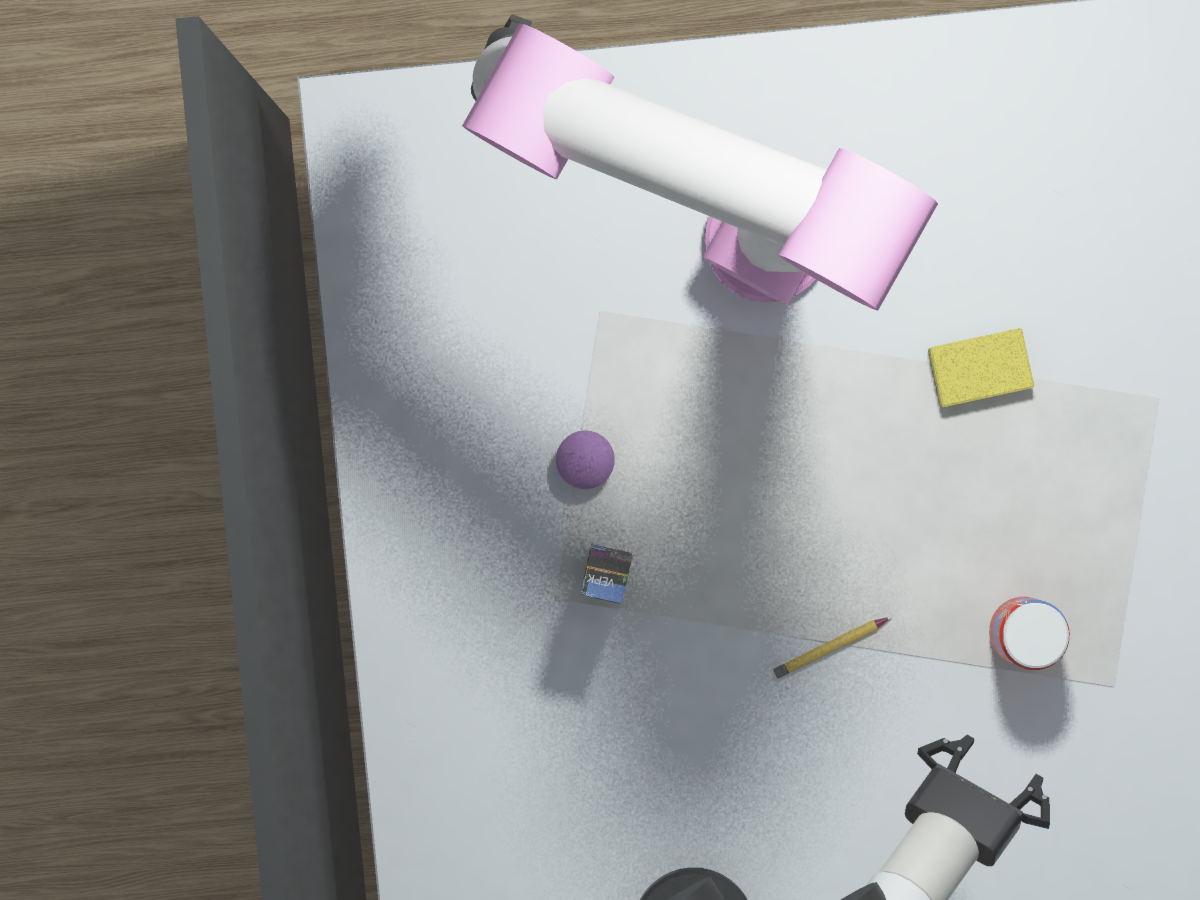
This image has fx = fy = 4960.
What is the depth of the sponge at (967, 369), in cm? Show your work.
Real span ≈ 9.1 cm
Endpoints: (934, 377), (1027, 357)
Apparent span = sqrt((1027 - 934)^2 + (377 - 357)^2) = 95 px
Depth = focal length * real span / apparent span = 4960 * 9.1 / 95 = 475.1 cm
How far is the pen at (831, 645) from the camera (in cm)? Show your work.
Real span ≈ 12.5 cm
Endpoints: (775, 674), (891, 616)
Apparent span = sqrt((891 - 775)^2 + (674 - 616)^2) = 130 px
Depth = focal length * real span / apparent span = 4960 * 12.5 / 130 = 476.9 cm
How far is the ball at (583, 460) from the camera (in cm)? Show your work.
Real span ≈ 5.5 cm
Endpoints: (564, 480), (605, 439)
Apparent span = sqrt((605 - 564)^2 + (480 - 439)^2) = 58 px
Depth = focal length * real span / apparent span = 4960 * 5.5 / 58 = 470.3 cm
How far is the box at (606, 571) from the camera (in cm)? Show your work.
Real span ≈ 4.7 cm
Endpoints: (600, 599), (611, 549)
Apparent span = sqrt((611 - 600)^2 + (599 - 549)^2) = 51 px
Depth = focal length * real span / apparent span = 4960 * 4.7 / 51 = 457.1 cm
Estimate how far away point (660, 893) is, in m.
4.75
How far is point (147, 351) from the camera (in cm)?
543.2
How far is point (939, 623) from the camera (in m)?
4.79
